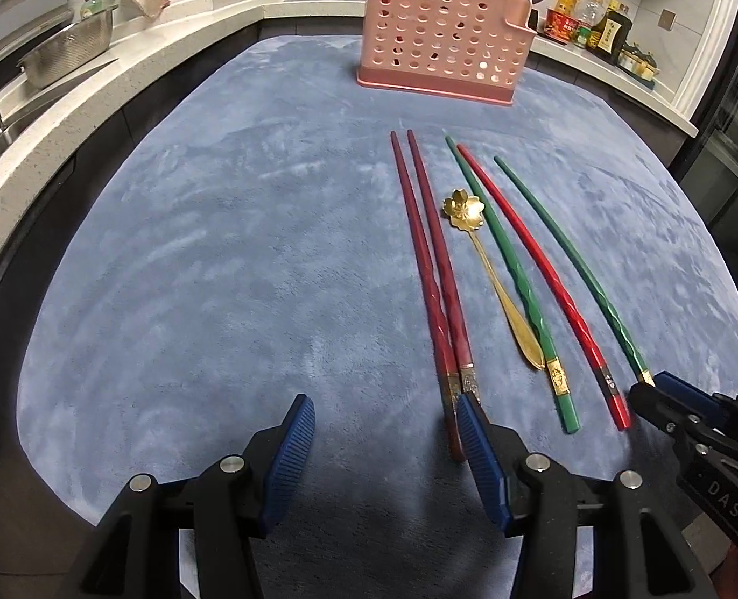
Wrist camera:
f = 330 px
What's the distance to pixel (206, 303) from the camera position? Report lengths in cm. 15.8 centimetres
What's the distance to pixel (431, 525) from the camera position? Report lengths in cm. 11.1 centimetres
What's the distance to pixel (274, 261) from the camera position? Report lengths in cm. 17.4 centimetres
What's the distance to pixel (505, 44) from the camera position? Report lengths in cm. 25.4 centimetres
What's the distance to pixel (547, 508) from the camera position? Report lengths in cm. 5.4 centimetres
